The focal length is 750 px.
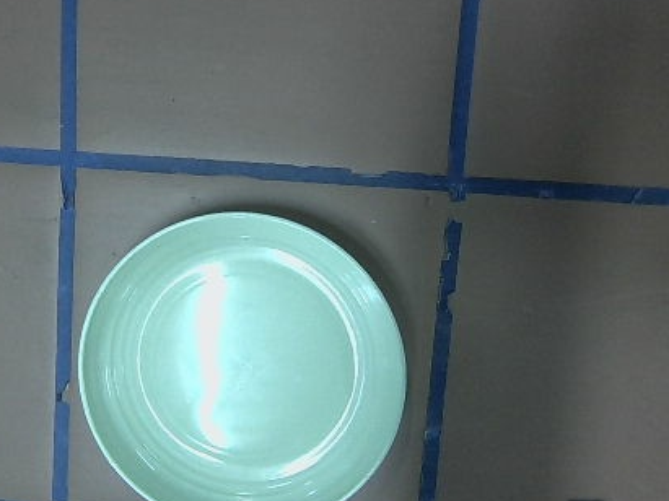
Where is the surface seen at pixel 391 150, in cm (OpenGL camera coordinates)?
(3.4, 6.1, -46.4)

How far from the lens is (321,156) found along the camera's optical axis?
1.527 feet

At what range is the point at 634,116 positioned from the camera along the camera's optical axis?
18.09 inches

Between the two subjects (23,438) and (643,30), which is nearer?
(643,30)

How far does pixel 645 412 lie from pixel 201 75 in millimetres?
347

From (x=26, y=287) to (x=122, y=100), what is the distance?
0.139 metres

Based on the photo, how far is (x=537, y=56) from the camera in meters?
0.455

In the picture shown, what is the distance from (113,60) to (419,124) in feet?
0.633

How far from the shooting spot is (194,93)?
1.511 feet

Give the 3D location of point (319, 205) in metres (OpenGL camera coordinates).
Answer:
(-0.009, 0.028, -0.470)

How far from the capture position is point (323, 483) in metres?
0.485

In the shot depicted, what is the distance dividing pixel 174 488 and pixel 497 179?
0.934 ft

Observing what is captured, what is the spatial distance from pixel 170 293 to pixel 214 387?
68mm

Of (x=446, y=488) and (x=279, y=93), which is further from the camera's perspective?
(x=446, y=488)

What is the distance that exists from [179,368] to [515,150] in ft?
0.821

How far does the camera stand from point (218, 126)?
46.3cm

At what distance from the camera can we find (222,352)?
18.95 inches

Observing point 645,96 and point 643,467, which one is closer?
point 645,96

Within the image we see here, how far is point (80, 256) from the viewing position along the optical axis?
47.7cm

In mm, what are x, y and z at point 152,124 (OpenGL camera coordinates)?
(-114, 79, -464)

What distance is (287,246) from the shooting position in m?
0.467
